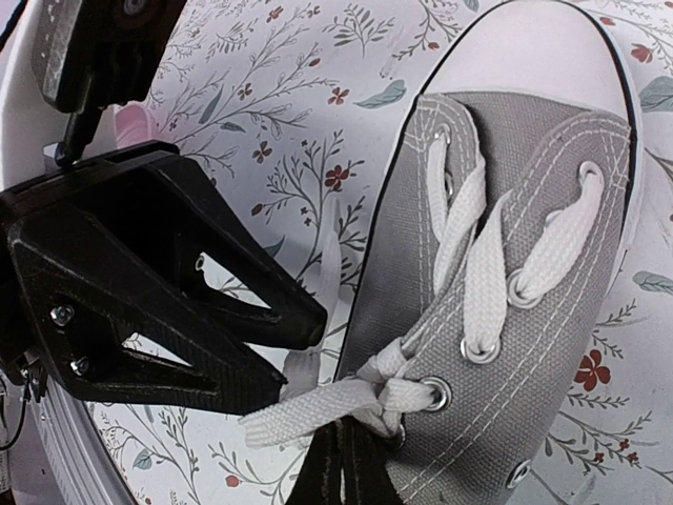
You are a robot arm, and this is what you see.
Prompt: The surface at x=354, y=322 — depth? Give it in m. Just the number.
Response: 0.115

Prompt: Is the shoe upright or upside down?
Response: Upright

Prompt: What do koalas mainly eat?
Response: Koalas mainly eat eucalyptus leaves.

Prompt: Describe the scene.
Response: A grey canvas sneaker with a white toe and white laces sits on a white surface with a floral pattern. Black gripper parts reach in from the left and the bottom, close to a loose part of the lace.

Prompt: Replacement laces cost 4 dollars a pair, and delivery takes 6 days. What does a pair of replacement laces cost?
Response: A pair of replacement laces costs 4 dollars.

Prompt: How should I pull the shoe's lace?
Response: Grip the loose lace near its end and pull gently while keeping the shoe steady.

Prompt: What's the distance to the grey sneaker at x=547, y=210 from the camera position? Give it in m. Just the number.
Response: 0.071

